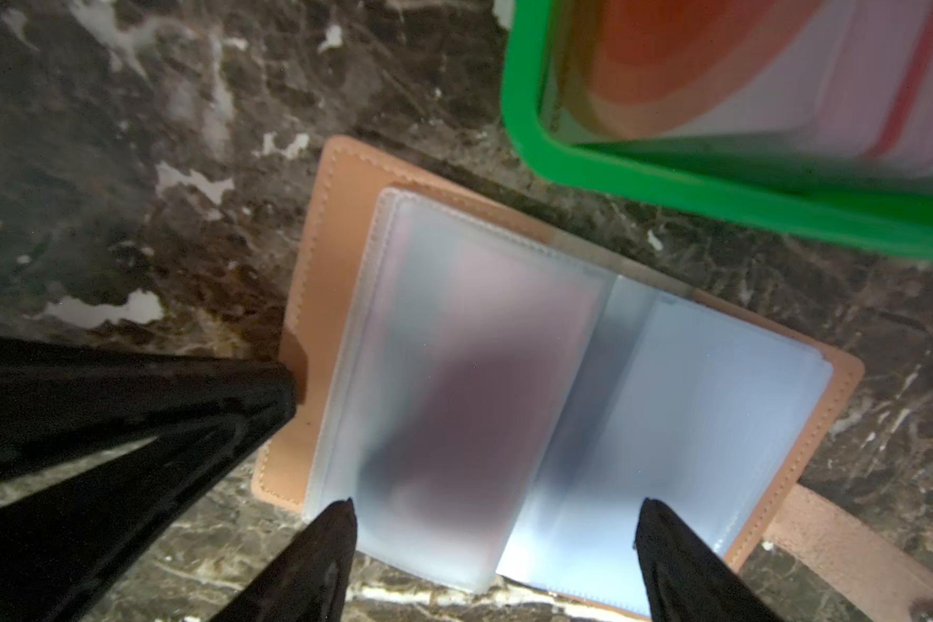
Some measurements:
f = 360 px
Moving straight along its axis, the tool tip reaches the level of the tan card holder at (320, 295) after twenty-seven millimetres.
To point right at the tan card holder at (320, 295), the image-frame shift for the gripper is up.
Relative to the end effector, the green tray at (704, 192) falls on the right.
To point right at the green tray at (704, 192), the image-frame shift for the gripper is up.
